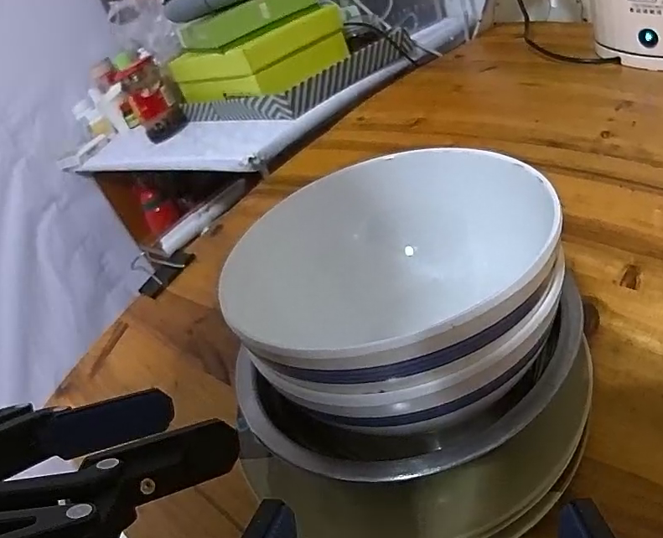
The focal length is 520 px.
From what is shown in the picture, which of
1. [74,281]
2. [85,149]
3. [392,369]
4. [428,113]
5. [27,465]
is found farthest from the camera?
[74,281]

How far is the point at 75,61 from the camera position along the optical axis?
0.981 m

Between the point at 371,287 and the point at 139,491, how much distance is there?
0.358 feet

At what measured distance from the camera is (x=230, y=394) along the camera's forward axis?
0.925 ft

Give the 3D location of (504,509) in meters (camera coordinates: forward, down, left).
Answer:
(0.141, 0.074, -0.053)

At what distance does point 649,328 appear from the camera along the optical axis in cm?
20.9

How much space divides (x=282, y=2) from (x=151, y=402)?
564 millimetres

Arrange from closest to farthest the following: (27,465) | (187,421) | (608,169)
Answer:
(27,465) → (187,421) → (608,169)

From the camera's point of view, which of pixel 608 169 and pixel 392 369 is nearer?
pixel 392 369

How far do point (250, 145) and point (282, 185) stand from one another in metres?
0.151

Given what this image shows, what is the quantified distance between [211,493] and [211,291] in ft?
0.551

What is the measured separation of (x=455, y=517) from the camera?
0.468ft

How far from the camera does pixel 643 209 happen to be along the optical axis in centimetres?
27.3

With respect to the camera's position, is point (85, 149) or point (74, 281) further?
point (74, 281)

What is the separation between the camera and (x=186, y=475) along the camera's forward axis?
14.9 centimetres

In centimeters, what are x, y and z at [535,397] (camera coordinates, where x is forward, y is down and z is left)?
(14.1, 3.7, -6.0)

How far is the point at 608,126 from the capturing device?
35.9cm

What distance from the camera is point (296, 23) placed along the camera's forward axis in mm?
600

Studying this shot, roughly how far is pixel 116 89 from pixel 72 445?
0.990 m

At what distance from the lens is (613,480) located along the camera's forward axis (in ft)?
0.534

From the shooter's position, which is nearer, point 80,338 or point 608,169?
point 608,169

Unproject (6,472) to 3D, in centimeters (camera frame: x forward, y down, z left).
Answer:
(15.8, 6.7, 12.9)

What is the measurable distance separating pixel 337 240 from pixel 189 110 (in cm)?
67.0
